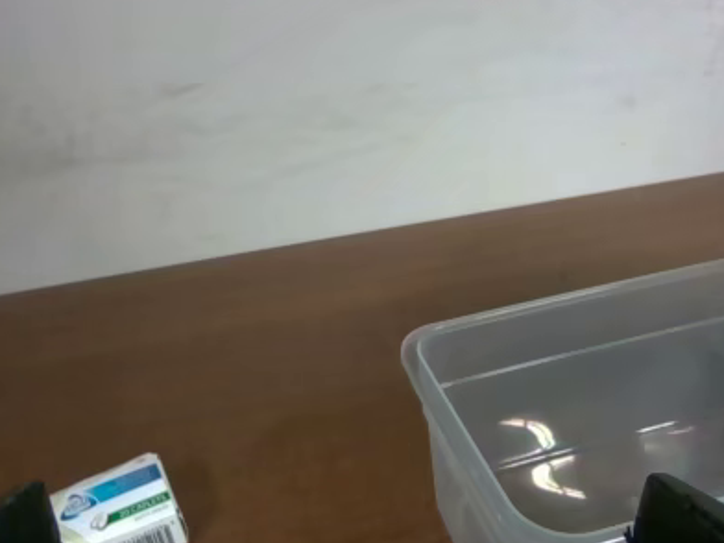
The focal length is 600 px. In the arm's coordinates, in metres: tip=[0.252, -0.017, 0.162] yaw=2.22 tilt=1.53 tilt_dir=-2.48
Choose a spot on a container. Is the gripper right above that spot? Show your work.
Container: pixel (617, 381)
Where the gripper would land: below the image
Gap right in the image ≈ 0.128 m
Gap up in the image ≈ 0.192 m
Image right, in the arm's axes = (cos(yaw), sin(yaw)) = (cos(2.22), sin(2.22)) = (-0.605, 0.797)
Image up, in the arm's axes = (-sin(yaw), cos(yaw)) = (-0.797, -0.605)
Move = gap right × image right + gap up × image up = 0.128 × (-0.605, 0.797) + 0.192 × (-0.797, -0.605) = (-0.230, -0.014) m
Goal = tip + move = (0.252, -0.017) + (-0.230, -0.014) = (0.022, -0.031) m
Distance to move = √((-0.230)² + (-0.014)²) = 0.230 m
Lined up (within 0.02 m)? 0.230 ≥ 0.02, so no
